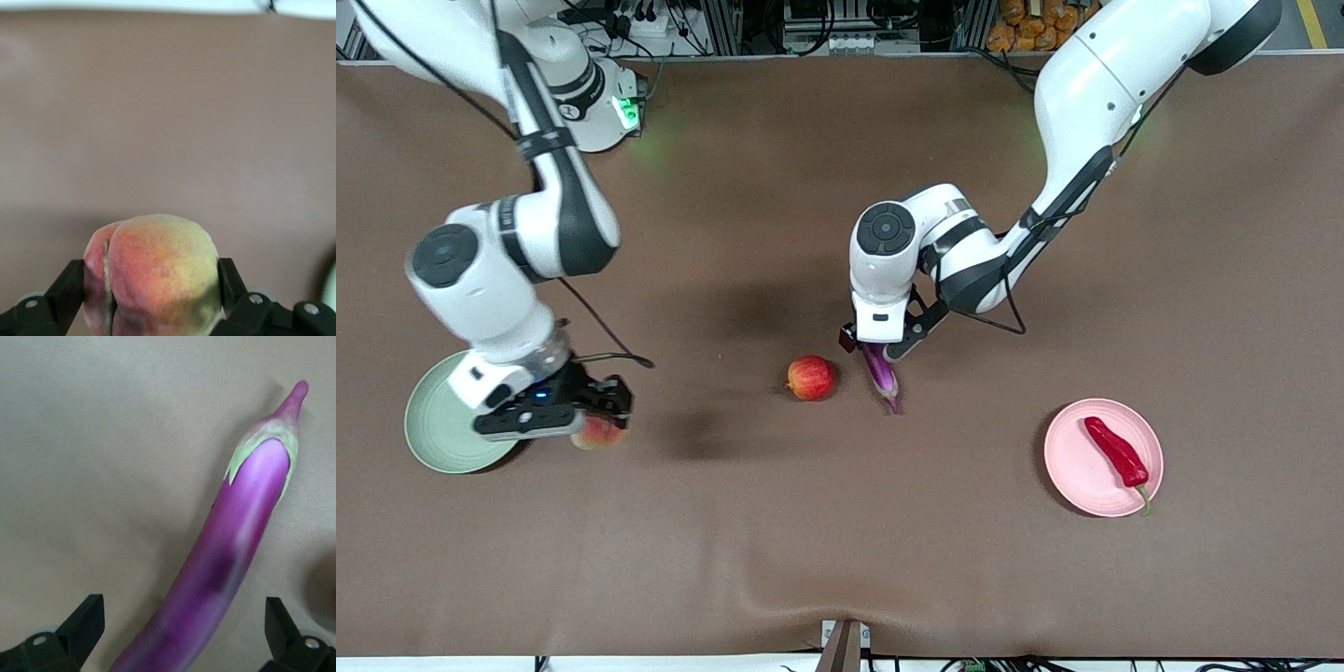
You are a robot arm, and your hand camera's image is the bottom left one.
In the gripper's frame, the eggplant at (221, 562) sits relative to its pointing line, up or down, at 3.2 cm up.
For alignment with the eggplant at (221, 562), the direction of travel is right.
